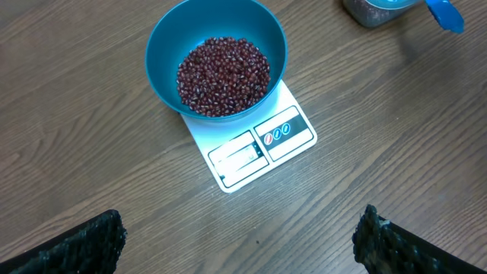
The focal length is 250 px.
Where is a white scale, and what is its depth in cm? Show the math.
Pixel: (247, 144)
Opposite edges: (203, 156), (298, 105)
Size in pixels = sqrt((298 - 203)^2 + (156 - 105)^2) = 108 px
True size ≈ 15.2 cm
Distance = focal length * true size / size in pixels = 250 * 15.2 / 108 = 35.2 cm
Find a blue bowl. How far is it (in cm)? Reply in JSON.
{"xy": [198, 20], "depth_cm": 33.2}
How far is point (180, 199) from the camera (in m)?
0.345
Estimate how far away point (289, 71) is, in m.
0.387
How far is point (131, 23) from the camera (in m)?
0.428
